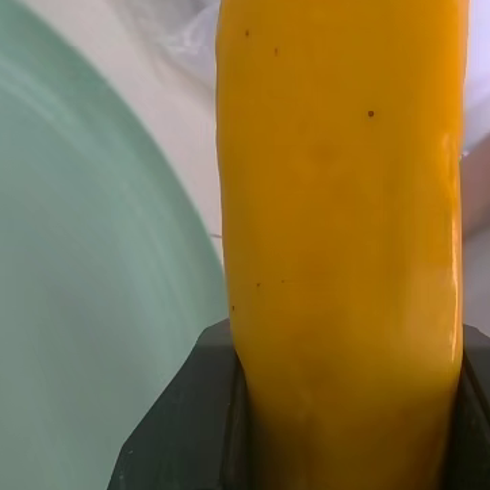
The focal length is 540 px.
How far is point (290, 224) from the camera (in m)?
0.07
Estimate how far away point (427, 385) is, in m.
0.07
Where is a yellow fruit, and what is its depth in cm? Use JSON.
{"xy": [343, 50], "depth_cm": 6.3}
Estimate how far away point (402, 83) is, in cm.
6.3
